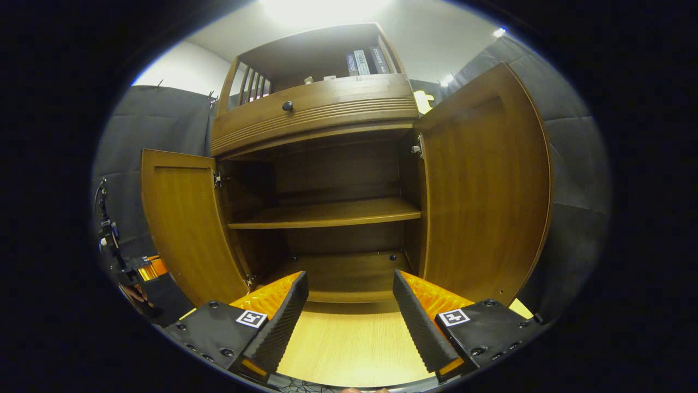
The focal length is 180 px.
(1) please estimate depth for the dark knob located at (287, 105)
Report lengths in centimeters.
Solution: Roughly 31.9 cm from the viewpoint.
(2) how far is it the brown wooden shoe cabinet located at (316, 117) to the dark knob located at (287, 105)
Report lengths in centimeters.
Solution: About 7.9 cm apart.
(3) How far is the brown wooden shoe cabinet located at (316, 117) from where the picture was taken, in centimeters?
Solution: Its depth is about 32.9 cm.
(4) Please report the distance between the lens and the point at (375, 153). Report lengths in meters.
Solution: Approximately 0.684 m.
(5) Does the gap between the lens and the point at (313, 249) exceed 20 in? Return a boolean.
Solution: True
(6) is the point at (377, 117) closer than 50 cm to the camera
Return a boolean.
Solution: True
